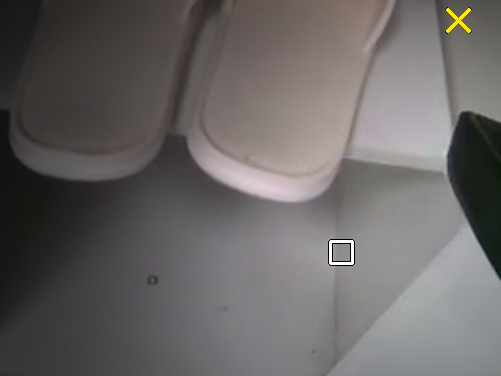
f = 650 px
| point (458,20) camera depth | 35.5 cm |
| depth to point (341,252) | 51.7 cm |
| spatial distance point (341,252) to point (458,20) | 21.7 cm |
